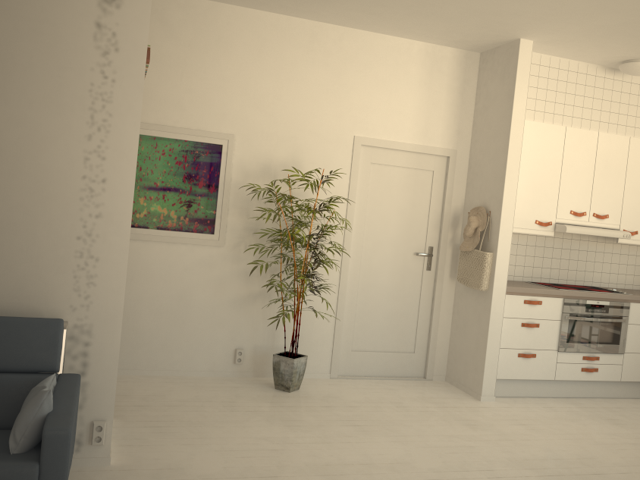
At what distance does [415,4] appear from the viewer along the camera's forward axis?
4.69 meters

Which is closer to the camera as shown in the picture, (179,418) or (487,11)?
(179,418)

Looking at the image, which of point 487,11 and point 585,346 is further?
point 585,346

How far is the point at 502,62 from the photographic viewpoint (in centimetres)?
547

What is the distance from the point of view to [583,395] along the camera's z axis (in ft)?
19.0

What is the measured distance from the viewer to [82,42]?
10.7 feet

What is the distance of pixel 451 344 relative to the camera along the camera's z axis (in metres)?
5.90

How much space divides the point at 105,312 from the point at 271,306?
2167mm

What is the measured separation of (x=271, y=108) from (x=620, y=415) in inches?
146

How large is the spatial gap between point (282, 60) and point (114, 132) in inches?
90.3

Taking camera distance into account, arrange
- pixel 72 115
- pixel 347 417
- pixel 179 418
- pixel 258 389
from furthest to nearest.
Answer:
pixel 258 389 > pixel 347 417 > pixel 179 418 > pixel 72 115

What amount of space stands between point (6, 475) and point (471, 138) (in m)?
4.56

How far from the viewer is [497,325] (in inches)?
211

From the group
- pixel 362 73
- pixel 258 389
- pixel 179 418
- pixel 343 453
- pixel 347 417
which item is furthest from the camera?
pixel 362 73

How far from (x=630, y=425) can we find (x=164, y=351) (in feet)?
11.9

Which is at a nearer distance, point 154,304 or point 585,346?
point 154,304

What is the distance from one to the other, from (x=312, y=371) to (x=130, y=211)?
105 inches

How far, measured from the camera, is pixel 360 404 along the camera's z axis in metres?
4.96

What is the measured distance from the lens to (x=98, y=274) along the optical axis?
337cm

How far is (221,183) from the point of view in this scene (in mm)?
5242

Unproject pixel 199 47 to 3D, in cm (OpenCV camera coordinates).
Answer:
(-92, -147, 513)

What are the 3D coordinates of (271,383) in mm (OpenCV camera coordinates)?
(-384, 1127, 5313)

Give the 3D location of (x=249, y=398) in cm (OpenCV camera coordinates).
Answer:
(-50, 114, 485)
